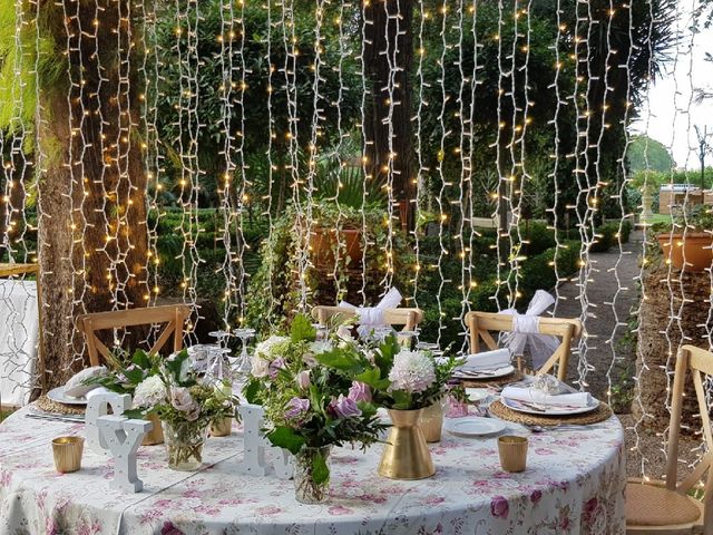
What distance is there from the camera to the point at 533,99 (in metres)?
5.15

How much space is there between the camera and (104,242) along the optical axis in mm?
4051

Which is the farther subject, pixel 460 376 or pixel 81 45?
pixel 81 45

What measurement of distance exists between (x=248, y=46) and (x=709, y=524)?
3.21m

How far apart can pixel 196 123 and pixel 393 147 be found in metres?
1.12

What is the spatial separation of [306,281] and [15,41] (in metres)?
1.79

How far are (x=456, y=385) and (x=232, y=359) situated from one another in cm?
65

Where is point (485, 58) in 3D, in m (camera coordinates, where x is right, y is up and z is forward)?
(0.77, 1.25, 4.96)

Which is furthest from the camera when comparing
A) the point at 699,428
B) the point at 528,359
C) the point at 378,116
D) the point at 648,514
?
the point at 528,359

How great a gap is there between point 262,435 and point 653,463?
2.62m

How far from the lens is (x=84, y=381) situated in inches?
85.7

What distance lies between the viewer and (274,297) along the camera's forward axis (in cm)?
444

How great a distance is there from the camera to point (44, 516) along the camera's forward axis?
1.61 meters

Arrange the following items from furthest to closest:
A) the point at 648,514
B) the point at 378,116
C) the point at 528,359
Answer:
the point at 528,359, the point at 378,116, the point at 648,514

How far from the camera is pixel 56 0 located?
390 cm

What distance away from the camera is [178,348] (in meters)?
3.06

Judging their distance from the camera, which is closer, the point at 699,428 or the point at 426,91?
the point at 699,428

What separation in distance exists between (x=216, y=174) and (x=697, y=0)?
11.0 ft

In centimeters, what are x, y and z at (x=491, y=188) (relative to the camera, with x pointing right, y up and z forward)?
(171, 99, 1050)

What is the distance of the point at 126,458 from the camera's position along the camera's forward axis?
5.26 ft

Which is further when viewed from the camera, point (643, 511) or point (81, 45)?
point (81, 45)

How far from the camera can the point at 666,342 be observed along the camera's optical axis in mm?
3971

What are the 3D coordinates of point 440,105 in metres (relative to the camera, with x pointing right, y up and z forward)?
(0.60, 1.16, 5.92)
